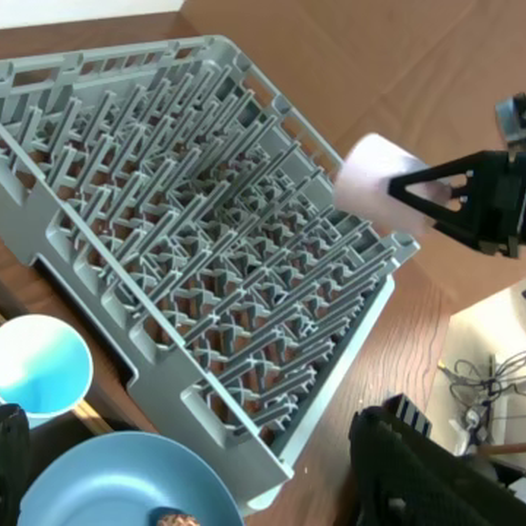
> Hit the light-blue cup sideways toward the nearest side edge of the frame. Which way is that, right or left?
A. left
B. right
A
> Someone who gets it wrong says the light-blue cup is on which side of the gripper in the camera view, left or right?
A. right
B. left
A
